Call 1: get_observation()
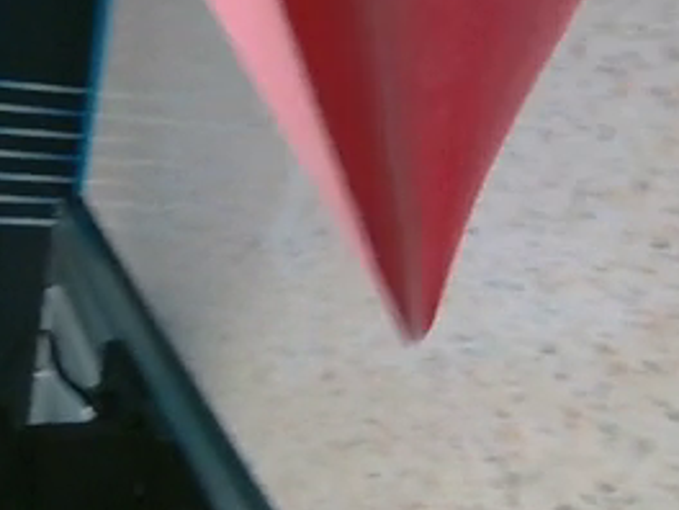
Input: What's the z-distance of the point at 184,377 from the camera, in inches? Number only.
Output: 20.9
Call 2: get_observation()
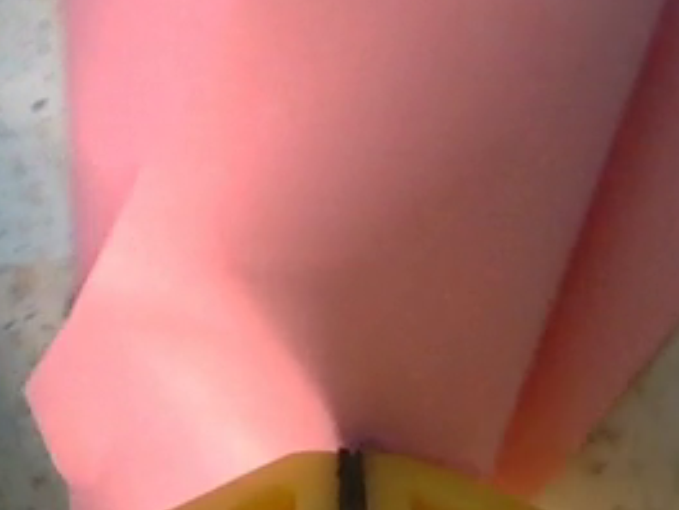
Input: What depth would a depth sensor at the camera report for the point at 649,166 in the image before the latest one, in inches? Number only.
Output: 9.3
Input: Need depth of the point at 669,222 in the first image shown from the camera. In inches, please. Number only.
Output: 9.1
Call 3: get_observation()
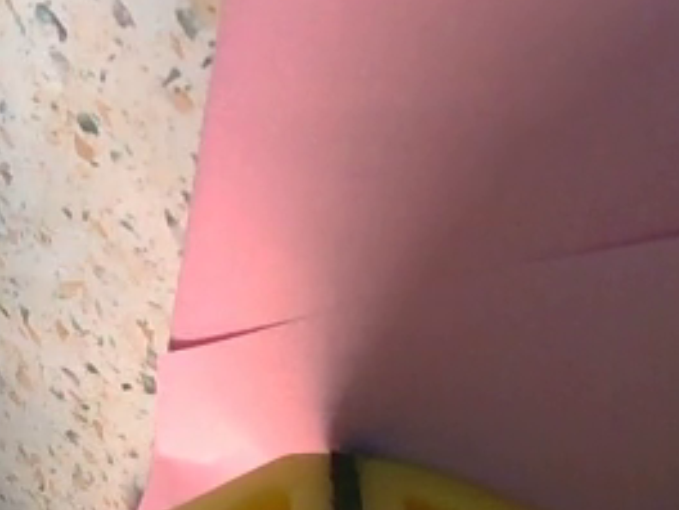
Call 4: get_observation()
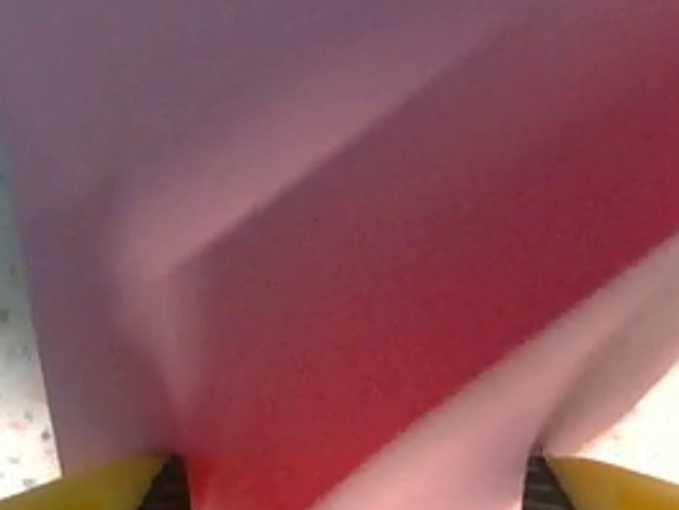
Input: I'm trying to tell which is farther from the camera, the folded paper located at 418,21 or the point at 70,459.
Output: point at 70,459
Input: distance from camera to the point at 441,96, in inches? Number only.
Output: 3.0
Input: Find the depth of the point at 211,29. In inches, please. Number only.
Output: 2.9
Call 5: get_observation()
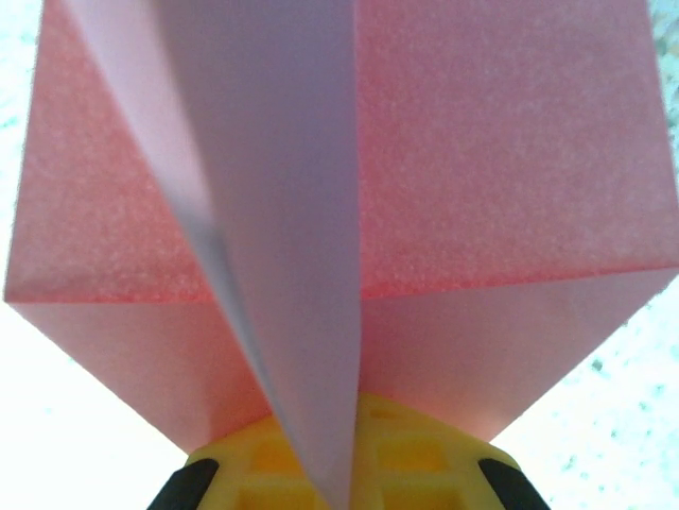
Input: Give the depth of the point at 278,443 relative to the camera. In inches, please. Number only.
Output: 2.8
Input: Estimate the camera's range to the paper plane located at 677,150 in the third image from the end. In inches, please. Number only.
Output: 2.3
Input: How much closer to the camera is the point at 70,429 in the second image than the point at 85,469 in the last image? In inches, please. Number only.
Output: 1.4
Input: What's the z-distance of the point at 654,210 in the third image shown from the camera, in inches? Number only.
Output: 2.4
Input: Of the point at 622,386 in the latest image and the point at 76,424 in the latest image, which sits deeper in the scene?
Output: point at 76,424 in the latest image
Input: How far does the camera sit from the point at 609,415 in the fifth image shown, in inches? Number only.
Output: 5.0
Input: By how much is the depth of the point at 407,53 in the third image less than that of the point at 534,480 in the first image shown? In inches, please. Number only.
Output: 8.1
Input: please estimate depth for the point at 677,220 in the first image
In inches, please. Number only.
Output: 9.0
